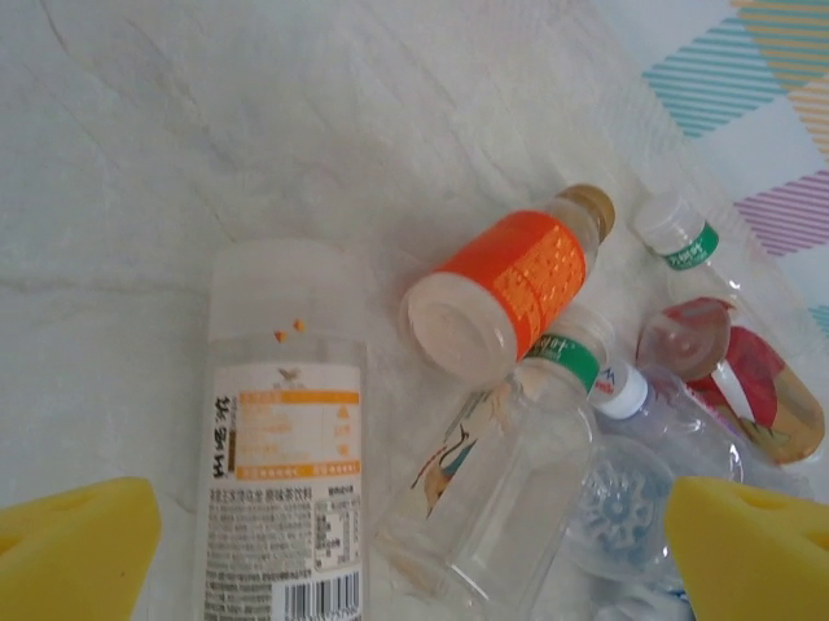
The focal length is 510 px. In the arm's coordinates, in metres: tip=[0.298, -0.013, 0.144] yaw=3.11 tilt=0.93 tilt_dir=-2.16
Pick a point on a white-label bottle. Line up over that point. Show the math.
White-label bottle: pixel (283, 480)
Where the gripper would land: (265, 489)
Error right in the picture ~ 0.005 m
Error up in the picture ~ 0.003 m
Picture right, in the arm's axes = (cos(yaw), sin(yaw)) = (cos(3.11), sin(3.11)) = (-1.000, 0.032)
Picture up, in the arm's axes = (-sin(yaw), cos(yaw)) = (-0.032, -1.000)
Move = error right * picture right + error up * picture up = 0.005 * (-1.000, 0.032) + 0.003 * (-0.032, -1.000) = (-0.005, -0.003) m
New position = tip + move = (0.298, -0.013) + (-0.005, -0.003) = (0.293, -0.016) m
Length of the move = sqrt((-0.005)**2 + (-0.003)**2) = 0.006 m
Lined up to begin with (within 0.02 m)? 0.006 < 0.02, so yes
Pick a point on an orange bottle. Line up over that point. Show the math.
Orange bottle: pixel (511, 291)
Where the gripper would land: (265, 489)
Error right in the picture ~ 0.095 m
Error up in the picture ~ 0.076 m
Picture right, in the arm's axes = (cos(yaw), sin(yaw)) = (cos(3.11), sin(3.11)) = (-1.000, 0.032)
Picture up, in the arm's axes = (-sin(yaw), cos(yaw)) = (-0.032, -1.000)
Move = error right * picture right + error up * picture up = 0.095 * (-1.000, 0.032) + 0.076 * (-0.032, -1.000) = (-0.097, -0.073) m
New position = tip + move = (0.298, -0.013) + (-0.097, -0.073) = (0.201, -0.086) m
Length of the move = sqrt((-0.097)**2 + (-0.073)**2) = 0.121 m
Lined up to begin with (within 0.02 m)? 0.121 >= 0.02, so no
